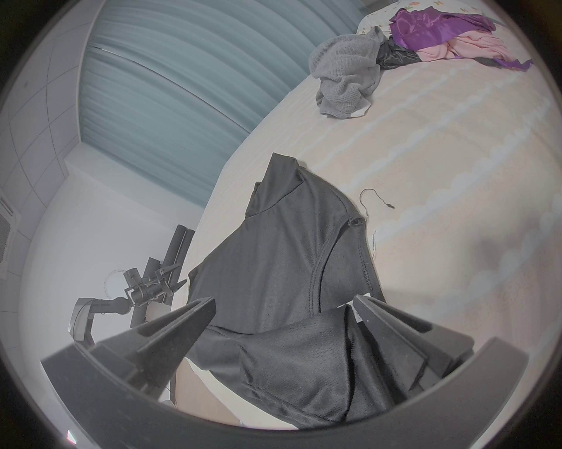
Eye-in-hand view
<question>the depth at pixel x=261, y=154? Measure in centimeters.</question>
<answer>52.6</answer>
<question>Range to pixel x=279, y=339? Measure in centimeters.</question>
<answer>14.0</answer>
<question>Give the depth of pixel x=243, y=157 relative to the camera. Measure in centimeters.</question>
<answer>77.4</answer>
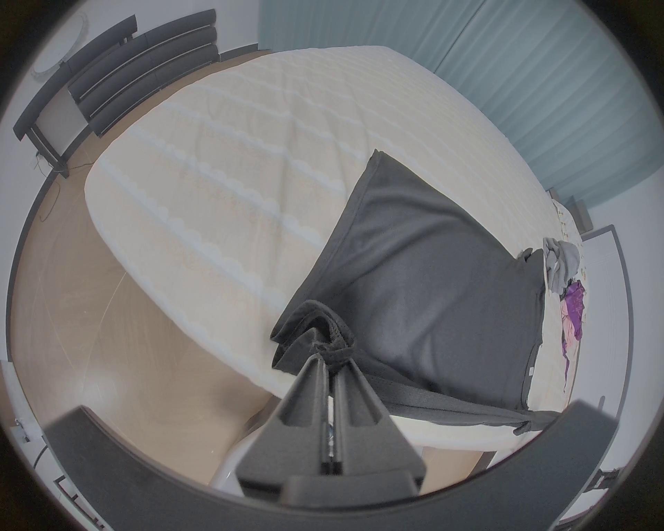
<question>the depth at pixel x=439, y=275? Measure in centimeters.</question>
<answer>22.9</answer>
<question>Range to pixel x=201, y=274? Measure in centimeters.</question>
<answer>16.2</answer>
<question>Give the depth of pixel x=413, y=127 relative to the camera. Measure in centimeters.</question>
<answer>31.6</answer>
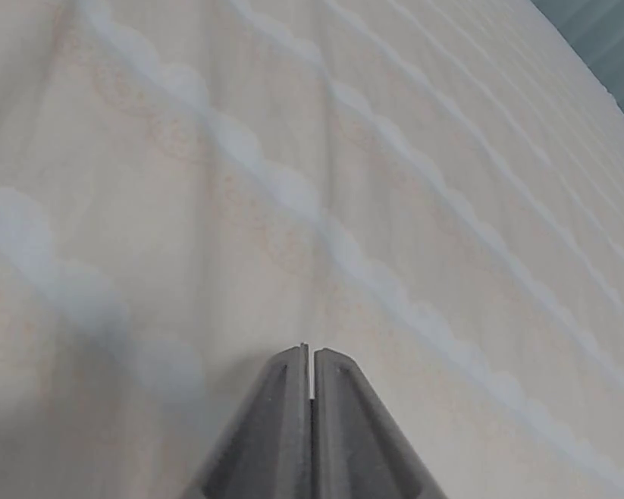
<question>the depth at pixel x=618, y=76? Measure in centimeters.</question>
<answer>111.9</answer>
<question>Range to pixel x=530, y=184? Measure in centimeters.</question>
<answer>27.9</answer>
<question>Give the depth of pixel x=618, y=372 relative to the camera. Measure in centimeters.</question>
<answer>25.2</answer>
